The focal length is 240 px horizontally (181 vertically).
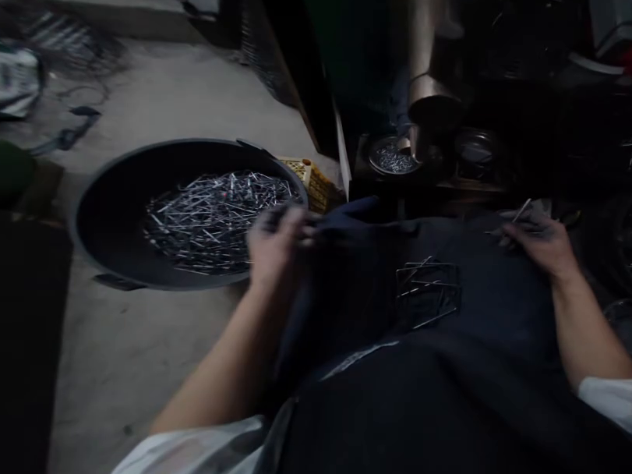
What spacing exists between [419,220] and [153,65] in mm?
1272

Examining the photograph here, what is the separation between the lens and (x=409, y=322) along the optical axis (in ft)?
1.344

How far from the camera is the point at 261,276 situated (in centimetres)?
32.2

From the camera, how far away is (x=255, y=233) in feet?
1.134

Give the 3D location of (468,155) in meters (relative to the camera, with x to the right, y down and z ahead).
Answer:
(0.434, -0.330, 0.618)

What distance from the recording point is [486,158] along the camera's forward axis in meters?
0.606

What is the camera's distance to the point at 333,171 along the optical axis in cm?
99.5

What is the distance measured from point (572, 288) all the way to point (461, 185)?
53.5 cm

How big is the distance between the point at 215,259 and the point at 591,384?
0.836 metres

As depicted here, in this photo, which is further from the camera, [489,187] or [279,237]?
[489,187]

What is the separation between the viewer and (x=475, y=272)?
352 mm

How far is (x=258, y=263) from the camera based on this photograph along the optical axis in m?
0.329

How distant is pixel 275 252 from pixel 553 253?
13.45 inches

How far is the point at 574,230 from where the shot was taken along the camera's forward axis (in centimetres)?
43.8

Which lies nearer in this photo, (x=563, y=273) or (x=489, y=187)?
(x=563, y=273)

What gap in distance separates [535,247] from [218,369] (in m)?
0.400

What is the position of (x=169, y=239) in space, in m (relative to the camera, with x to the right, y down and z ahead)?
(-0.339, 0.000, 0.852)

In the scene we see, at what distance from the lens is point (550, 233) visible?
0.775 ft

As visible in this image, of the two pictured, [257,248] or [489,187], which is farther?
[489,187]

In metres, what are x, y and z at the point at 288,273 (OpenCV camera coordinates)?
(-0.026, 0.053, 0.325)

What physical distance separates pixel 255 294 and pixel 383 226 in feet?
0.658
